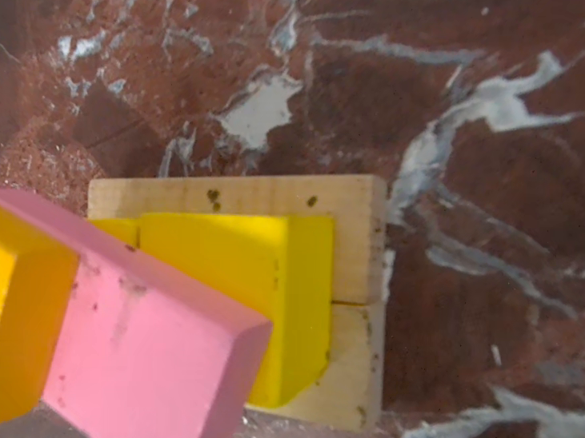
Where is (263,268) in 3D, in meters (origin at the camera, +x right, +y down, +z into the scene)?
(-0.006, 0.008, 0.091)

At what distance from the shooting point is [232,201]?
12.6cm

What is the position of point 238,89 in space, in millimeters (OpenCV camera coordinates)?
(-15, -31, 142)

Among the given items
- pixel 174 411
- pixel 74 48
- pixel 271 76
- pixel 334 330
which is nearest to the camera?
pixel 174 411

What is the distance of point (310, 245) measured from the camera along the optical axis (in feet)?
0.337

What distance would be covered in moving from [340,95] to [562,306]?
0.060 m

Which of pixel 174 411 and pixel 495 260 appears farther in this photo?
pixel 495 260

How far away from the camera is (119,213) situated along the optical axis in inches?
5.39

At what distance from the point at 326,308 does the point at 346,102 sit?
1.83 inches

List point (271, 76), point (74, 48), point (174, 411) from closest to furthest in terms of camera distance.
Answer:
point (174, 411) → point (271, 76) → point (74, 48)

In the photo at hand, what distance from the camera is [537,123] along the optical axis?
0.121 metres

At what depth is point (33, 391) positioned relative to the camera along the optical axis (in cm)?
8.4

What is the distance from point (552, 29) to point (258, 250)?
7.2cm

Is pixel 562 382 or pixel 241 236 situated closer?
pixel 241 236

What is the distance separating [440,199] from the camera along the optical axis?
0.126m

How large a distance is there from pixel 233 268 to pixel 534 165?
0.211 ft

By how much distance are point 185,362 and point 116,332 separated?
0.52 inches

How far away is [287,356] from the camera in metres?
0.093

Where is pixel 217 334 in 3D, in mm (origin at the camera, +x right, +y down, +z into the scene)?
(-11, 15, 76)

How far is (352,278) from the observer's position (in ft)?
0.383

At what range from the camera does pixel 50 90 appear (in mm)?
165

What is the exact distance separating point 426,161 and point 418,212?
1.0 centimetres

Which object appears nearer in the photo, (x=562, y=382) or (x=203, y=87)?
(x=562, y=382)
